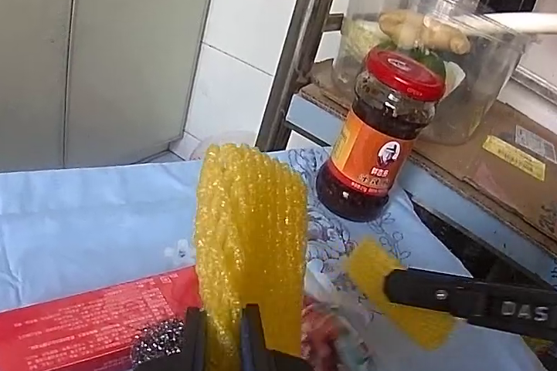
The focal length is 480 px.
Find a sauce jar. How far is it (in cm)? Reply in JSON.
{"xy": [396, 90], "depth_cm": 32.3}
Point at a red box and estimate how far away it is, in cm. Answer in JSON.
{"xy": [83, 334], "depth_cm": 22.8}
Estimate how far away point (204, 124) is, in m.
1.196
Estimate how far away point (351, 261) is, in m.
0.275
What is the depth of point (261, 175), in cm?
13.7
